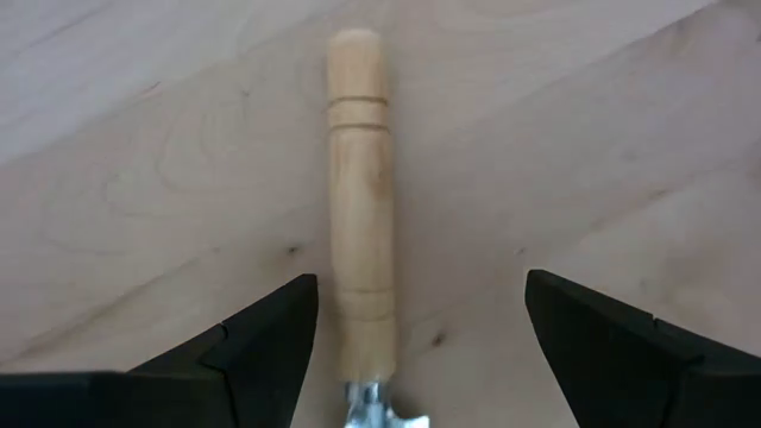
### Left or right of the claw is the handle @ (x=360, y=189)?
left

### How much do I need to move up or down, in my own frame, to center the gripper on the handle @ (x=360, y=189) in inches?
1.1 up

